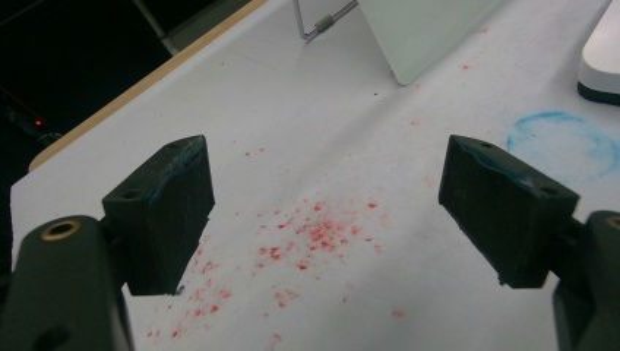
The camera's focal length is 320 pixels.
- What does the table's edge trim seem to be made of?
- Light brown wood
- Report the depth value at the spot at (603, 59). Report lengths in cm.
- 16.1cm.
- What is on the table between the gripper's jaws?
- Scattered red marks
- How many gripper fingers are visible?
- Two gripper fingers are visible.
- If you measured from the camera, how much farther would pixel (25, 91) be than pixel (423, 230)? Report lengths in cm.
- 117.8cm.
